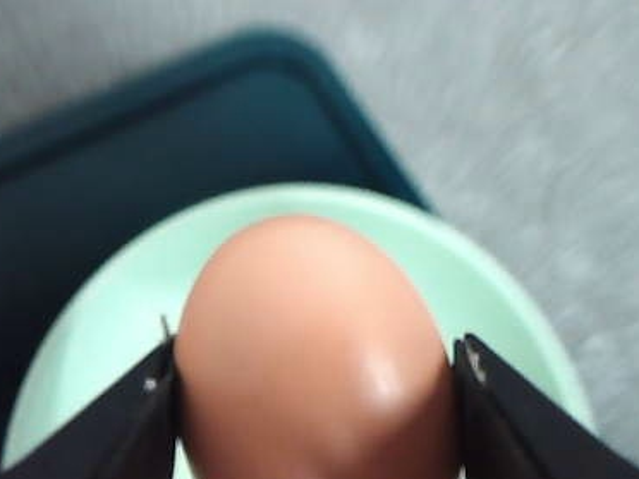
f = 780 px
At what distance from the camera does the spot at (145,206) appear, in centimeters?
25.7 centimeters
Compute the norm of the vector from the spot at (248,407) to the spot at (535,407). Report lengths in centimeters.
3.8 centimeters
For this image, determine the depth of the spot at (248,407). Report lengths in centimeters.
11.0 centimeters
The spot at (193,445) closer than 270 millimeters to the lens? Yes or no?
yes
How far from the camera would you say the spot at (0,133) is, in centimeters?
25.8 centimeters
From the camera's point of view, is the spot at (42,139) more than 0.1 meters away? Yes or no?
yes
